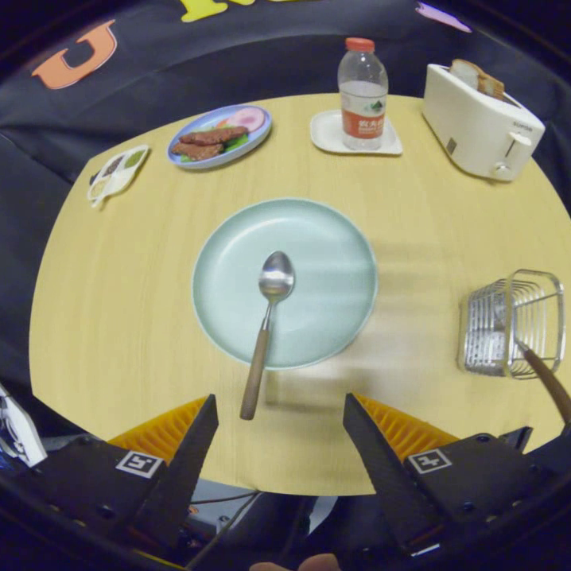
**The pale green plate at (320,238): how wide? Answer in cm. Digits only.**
20.3

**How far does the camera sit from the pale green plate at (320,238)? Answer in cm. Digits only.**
28.2

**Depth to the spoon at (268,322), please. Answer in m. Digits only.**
0.252

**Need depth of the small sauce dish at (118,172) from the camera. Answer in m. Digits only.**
0.415

